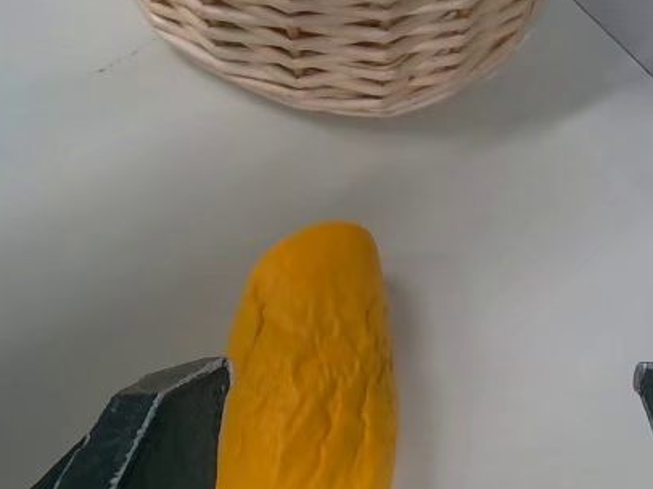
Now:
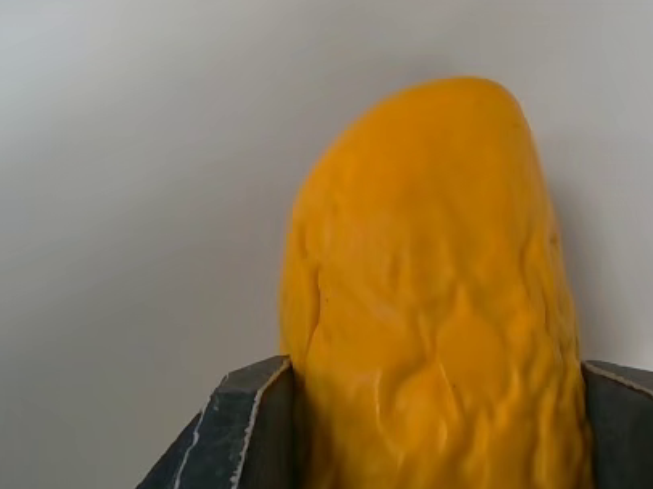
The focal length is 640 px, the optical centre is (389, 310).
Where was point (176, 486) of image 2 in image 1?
on the gripper
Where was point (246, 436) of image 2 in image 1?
on the gripper
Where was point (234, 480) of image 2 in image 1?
on the gripper
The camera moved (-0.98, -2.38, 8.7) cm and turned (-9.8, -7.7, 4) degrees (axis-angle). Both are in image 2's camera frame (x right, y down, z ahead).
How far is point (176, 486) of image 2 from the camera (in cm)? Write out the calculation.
Same point in image 1: it moves with the camera, so can't triangulate
Depth ≈ 6.5 cm
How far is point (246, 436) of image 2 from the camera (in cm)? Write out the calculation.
Same point in image 1: it moves with the camera, so can't triangulate
Depth ≈ 6.9 cm
